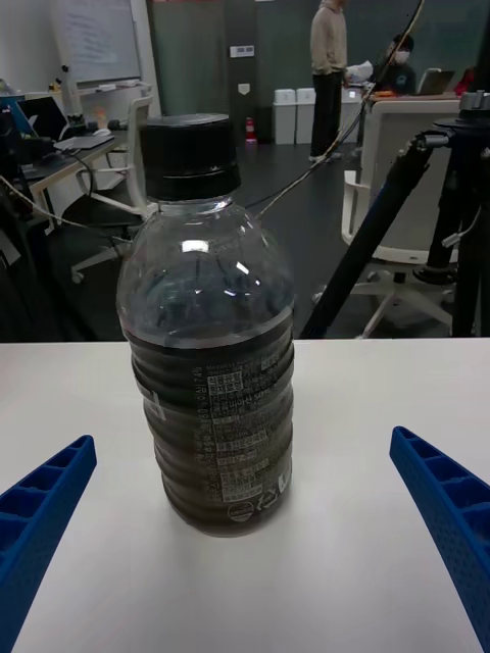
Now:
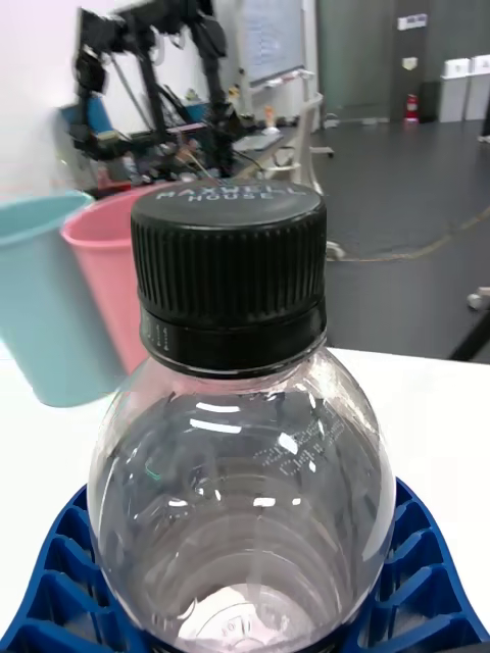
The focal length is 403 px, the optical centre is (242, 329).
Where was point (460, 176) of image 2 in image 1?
[297, 189]
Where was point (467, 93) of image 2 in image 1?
[295, 120]
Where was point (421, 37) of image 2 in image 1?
[252, 66]
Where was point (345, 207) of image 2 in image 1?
hidden
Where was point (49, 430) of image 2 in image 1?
out of view
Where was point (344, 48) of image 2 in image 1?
[182, 68]
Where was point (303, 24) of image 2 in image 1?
[136, 36]
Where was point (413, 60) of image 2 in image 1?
[247, 86]
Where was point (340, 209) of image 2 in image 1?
hidden
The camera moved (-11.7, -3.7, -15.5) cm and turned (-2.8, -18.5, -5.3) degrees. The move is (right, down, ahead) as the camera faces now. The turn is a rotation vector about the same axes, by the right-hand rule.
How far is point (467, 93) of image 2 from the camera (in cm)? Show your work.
In image 1: (295, 120)
Lens distortion: too large to triangulate
Depth: about 500.7 cm
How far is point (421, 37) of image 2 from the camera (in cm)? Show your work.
In image 1: (252, 66)
Lens distortion: too large to triangulate
Depth: about 497.7 cm
